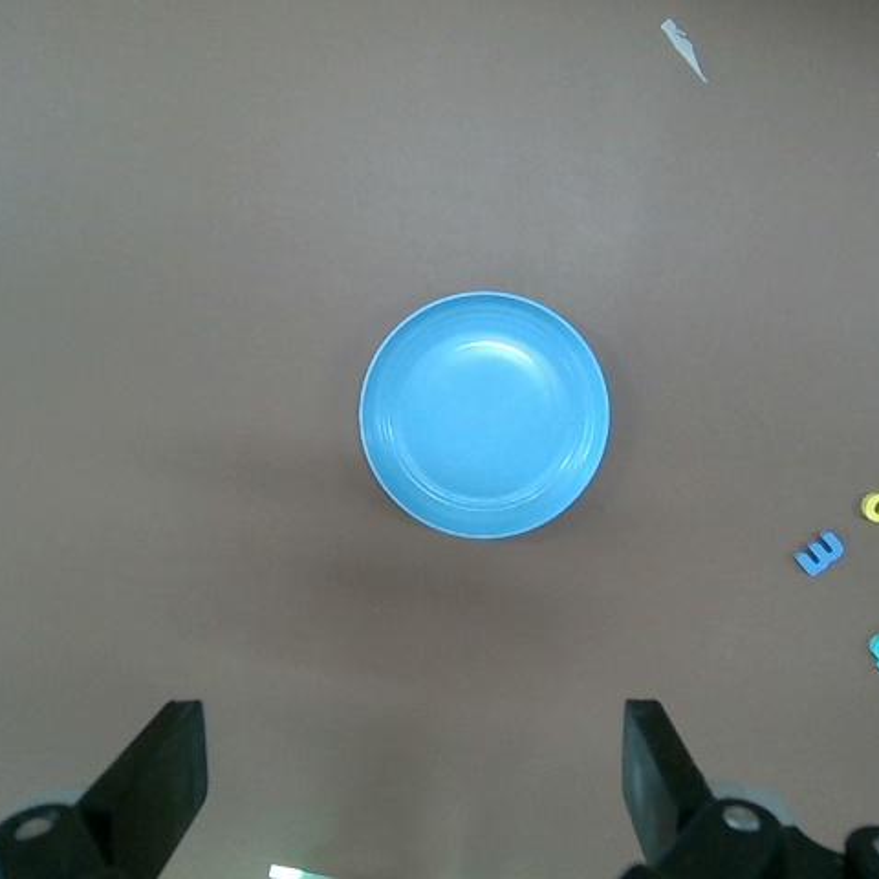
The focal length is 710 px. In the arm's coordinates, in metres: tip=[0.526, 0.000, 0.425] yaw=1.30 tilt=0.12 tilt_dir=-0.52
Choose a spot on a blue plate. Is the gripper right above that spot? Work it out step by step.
Blue plate: at (484, 414)
Spot straight below the gripper: (464, 417)
Gap right in the image ≈ 0.016 m
Gap up in the image ≈ 0.001 m
Image right, in the arm's axes = (cos(yaw), sin(yaw)) = (cos(1.30), sin(1.30)) = (0.267, 0.964)
Image up, in the arm's axes = (-sin(yaw), cos(yaw)) = (-0.964, 0.267)
Move = gap right * image right + gap up * image up = 0.016 * (0.267, 0.964) + 0.001 * (-0.964, 0.267) = (0.003, 0.016) m
Goal = tip + move = (0.526, 0.000) + (0.003, 0.016) = (0.529, 0.016) m
Length of the move = sqrt(0.003^2 + 0.016^2) = 0.016 m
Lined up (within 0.02 m)? 0.016 < 0.02, so yes
